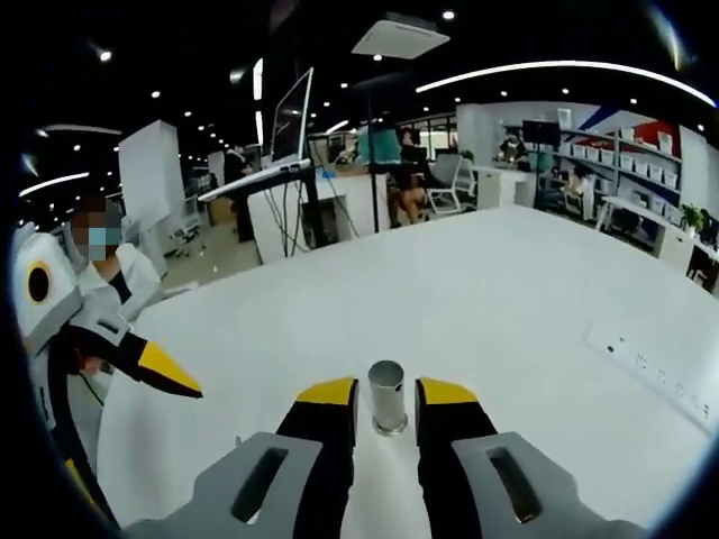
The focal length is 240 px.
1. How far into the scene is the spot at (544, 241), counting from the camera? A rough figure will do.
44 cm
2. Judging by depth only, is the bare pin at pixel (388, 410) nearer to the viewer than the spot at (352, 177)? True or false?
true
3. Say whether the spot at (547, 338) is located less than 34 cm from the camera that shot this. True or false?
true
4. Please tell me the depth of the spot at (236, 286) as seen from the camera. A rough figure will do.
36 cm
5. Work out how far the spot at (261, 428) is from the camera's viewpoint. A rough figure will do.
14 cm
